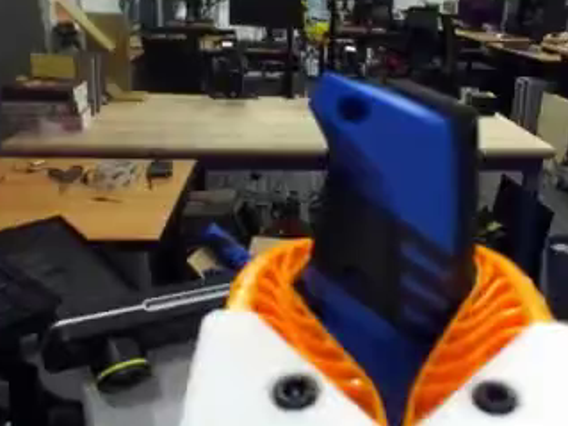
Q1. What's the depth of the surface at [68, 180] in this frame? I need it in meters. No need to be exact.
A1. 1.9m

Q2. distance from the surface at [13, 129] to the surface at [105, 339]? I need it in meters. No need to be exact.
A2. 2.5m

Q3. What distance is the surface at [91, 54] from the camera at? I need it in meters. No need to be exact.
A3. 3.1m

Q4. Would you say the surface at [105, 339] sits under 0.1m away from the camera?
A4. no

